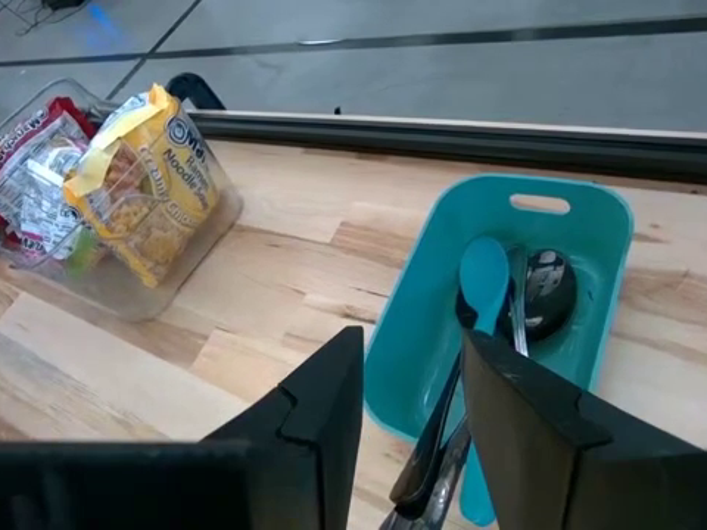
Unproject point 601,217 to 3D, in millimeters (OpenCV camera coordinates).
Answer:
(133, -26, 250)

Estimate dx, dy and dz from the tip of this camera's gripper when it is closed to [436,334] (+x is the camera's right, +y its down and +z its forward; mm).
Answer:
(36, 23, 180)

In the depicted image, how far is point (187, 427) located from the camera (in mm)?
331

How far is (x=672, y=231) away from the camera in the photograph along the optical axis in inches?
10.91

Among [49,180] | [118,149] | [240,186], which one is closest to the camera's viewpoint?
[118,149]

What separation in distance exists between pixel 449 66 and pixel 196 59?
160.4cm

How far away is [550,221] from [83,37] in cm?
442.6

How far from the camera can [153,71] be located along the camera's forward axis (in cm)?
287.3

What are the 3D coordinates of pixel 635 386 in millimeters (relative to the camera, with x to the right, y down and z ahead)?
(146, 63, 239)

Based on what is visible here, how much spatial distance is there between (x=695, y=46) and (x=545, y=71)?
0.44 m

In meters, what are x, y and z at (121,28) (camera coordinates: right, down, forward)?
(-1.685, -1.721, 3.527)

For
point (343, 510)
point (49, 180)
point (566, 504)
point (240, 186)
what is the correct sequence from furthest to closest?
point (240, 186)
point (49, 180)
point (343, 510)
point (566, 504)

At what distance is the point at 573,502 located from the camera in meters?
0.06

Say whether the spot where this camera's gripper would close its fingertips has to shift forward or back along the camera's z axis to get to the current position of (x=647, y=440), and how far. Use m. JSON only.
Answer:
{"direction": "back", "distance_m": 0.052}

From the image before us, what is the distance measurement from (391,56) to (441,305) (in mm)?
1956

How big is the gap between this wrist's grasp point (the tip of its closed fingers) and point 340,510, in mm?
41

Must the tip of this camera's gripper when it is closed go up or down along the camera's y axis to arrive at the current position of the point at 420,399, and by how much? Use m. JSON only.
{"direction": "down", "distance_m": 0.058}

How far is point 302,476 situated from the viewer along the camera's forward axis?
5.1cm

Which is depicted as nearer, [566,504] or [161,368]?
[566,504]

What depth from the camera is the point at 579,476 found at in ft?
0.18

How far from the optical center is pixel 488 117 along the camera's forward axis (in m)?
1.60

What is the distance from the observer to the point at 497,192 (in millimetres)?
279

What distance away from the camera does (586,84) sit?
1.52m

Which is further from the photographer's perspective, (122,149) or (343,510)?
(122,149)

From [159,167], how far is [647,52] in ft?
5.58

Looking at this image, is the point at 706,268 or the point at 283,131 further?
the point at 283,131

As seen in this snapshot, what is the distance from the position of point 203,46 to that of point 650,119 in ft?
7.94
